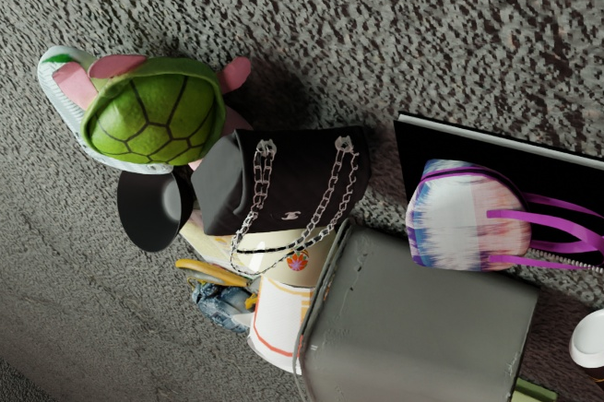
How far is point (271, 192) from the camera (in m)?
0.737
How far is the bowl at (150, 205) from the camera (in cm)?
106.9
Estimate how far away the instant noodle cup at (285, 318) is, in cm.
105.4
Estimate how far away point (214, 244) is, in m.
1.135
